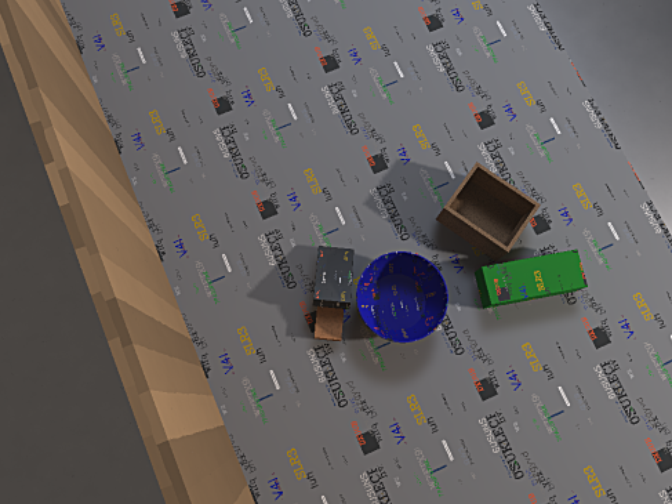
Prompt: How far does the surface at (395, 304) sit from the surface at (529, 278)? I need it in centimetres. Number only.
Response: 20.3

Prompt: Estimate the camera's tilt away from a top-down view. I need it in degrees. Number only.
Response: 13

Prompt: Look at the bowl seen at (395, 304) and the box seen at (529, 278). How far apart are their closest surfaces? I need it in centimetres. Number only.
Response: 6.4

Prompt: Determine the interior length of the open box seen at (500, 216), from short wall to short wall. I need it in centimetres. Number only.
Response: 10.4

